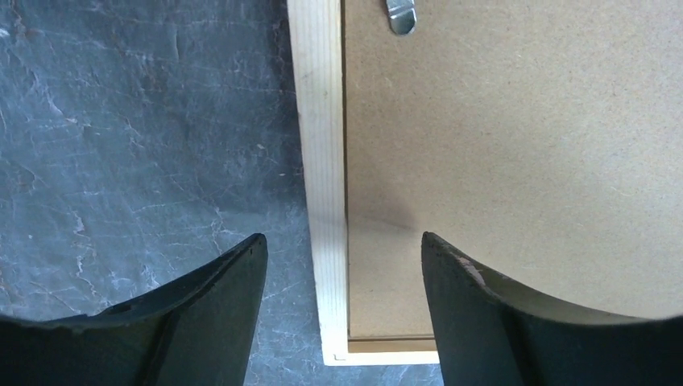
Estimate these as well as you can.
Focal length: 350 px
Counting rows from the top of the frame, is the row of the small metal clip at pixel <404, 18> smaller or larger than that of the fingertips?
smaller

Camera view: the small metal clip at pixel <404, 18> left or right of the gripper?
right

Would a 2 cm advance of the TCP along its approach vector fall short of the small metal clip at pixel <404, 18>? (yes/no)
yes

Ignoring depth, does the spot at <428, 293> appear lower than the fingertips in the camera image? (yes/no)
yes

